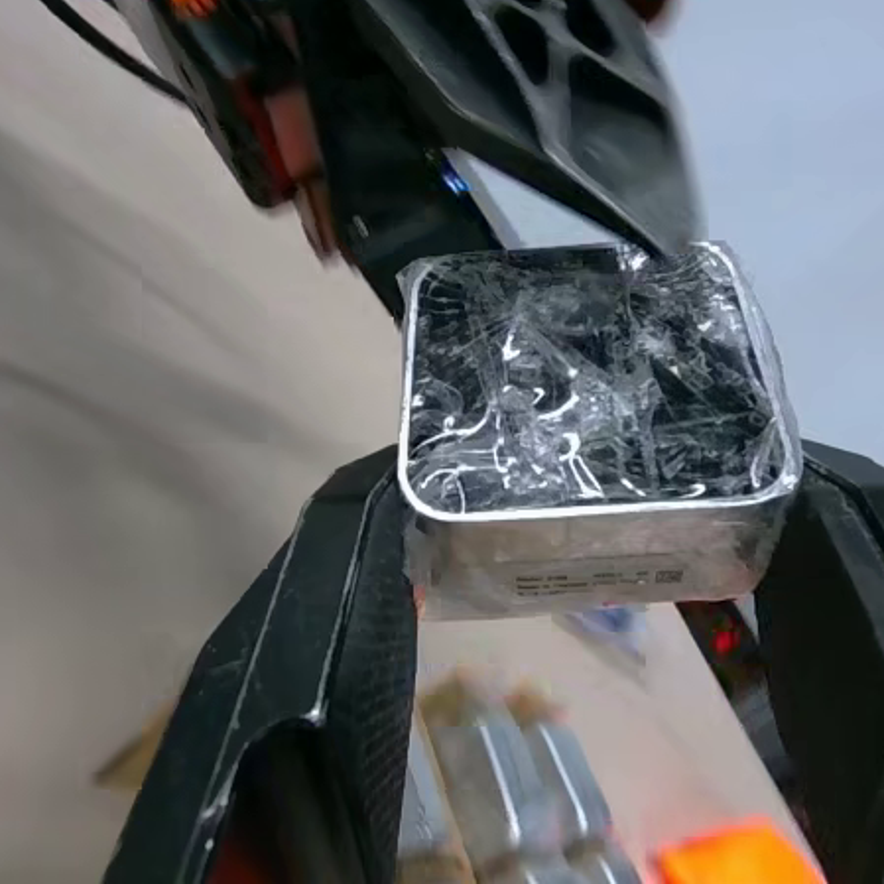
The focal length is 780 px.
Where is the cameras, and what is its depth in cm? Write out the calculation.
Pixel: (581, 422)
Opposite edges: (399, 443), (792, 409)
Size in pixels = √((792 − 399)² + (443 − 409)²) = 394 px
Physical size ≈ 4.4 cm
Depth = focal length × physical size ÷ size in pixels = 780 × 4.4 ÷ 394 = 8.7 cm
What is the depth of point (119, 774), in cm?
18.8
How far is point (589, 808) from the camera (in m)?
0.268
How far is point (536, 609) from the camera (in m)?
0.096
